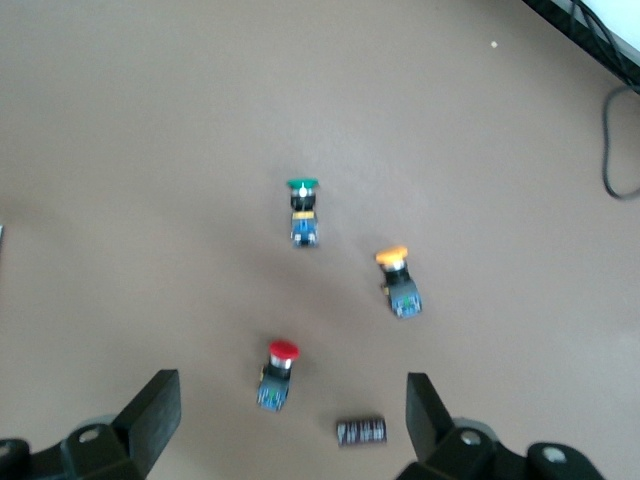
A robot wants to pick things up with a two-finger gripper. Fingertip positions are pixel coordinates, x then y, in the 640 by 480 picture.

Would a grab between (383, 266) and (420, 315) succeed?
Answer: No

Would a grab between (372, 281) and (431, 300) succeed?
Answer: Yes

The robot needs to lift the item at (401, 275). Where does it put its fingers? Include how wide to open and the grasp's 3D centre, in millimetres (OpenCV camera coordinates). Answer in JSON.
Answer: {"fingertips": [[374, 288], [418, 274]], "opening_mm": 57, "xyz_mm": [91, 49, 476]}

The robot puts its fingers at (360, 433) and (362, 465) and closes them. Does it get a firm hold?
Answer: No

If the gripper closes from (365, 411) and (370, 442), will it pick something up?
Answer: Yes

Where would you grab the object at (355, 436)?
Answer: [[332, 433], [390, 421]]

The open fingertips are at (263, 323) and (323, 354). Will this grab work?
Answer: No

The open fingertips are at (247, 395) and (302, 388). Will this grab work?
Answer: Yes

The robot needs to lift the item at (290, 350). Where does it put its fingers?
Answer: [[253, 365], [299, 378]]

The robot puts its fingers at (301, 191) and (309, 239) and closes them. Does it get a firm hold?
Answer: No

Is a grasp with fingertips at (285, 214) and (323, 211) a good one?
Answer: Yes

